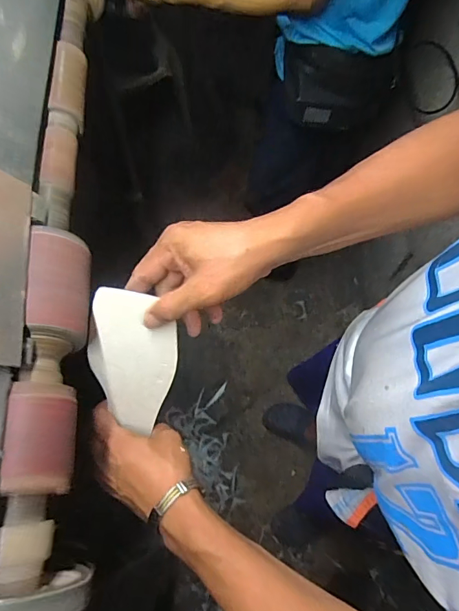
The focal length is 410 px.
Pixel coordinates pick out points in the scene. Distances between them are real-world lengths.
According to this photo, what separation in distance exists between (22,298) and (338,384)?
0.49 m

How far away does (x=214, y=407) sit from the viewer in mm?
1437

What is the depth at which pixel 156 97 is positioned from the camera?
1.57 meters

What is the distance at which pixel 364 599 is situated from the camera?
47.92 inches

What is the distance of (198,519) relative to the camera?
0.36 m

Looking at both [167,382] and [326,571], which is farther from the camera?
[326,571]

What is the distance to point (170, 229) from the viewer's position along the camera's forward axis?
356 mm

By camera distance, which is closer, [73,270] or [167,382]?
[73,270]

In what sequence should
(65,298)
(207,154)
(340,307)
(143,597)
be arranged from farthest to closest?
(207,154) → (340,307) → (143,597) → (65,298)

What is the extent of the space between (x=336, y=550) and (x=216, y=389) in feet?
2.09

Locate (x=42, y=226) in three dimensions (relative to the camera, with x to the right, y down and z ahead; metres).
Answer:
(-0.159, -0.068, 0.347)

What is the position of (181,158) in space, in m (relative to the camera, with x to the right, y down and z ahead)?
(-0.188, -0.581, 1.603)

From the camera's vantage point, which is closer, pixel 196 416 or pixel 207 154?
pixel 196 416

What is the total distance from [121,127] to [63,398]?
51.42 inches

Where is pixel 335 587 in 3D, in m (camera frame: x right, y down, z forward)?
(0.321, 0.858, 1.235)

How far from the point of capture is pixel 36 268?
0.33 m

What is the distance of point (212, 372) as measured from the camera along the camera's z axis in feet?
4.84

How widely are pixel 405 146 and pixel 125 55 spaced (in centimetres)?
143.1

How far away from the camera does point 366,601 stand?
1.21 metres

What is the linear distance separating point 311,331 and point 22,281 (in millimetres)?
1316

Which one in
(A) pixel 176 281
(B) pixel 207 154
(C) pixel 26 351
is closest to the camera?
(C) pixel 26 351

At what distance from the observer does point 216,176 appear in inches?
67.11

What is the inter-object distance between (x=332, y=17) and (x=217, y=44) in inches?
41.69
